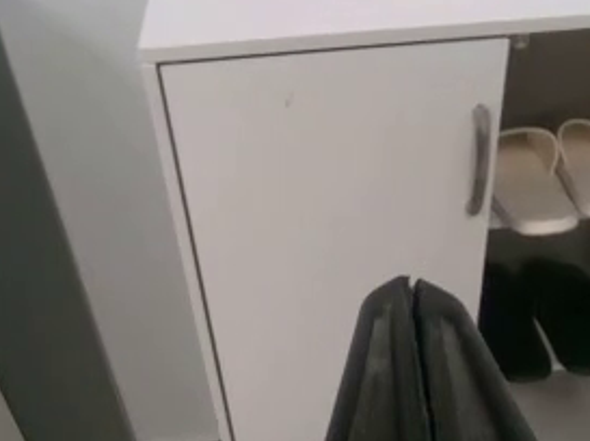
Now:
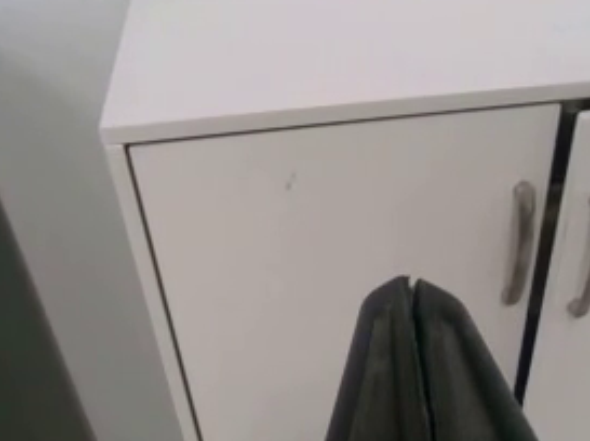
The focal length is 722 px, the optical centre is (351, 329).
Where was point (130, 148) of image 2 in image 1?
[161, 67]
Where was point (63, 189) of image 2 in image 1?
[92, 136]
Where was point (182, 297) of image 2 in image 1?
[201, 199]
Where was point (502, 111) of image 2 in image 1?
[463, 43]
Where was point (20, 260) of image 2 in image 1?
[52, 200]
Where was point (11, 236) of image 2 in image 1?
[45, 178]
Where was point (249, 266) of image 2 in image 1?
[256, 174]
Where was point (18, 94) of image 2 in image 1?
[55, 48]
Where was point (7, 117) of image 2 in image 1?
[45, 70]
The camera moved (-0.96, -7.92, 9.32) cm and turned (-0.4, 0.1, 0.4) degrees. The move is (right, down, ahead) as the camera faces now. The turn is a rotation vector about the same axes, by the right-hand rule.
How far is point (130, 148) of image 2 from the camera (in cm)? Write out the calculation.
Same point in image 1: (161, 67)
Lens distortion: small
Without the rotation = (161, 67) rotated by (0.4, -0.1, -0.4) degrees = (157, 63)
Parallax in y = 63 - 148 = -85 px
Pixels from centre = 63 - 329 = -266 px
Depth = (focal length · move down - pixels from centre · move ahead) / parallax = (722 · (-7.92) - (-266) · 9.32) / (-85) = (-5718.24 - (-2479.12)) / (-85) = -3239.12 / (-85) = 38.1 cm
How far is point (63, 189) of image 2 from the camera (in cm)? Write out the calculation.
Same point in image 1: (92, 136)
Lens distortion: small
Without the rotation = (92, 136) rotated by (0.4, -0.1, -0.4) degrees = (89, 132)
Parallax in y = 132 - 189 = -57 px
Pixels from centre = 132 - 329 = -197 px
Depth = (focal length · move down - pixels from centre · move ahead) / parallax = (722 · (-7.92) - (-197) · 9.32) / (-57) = (-5718.24 - (-1836.04)) / (-57) = -3882.2 / (-57) = 68.1 cm
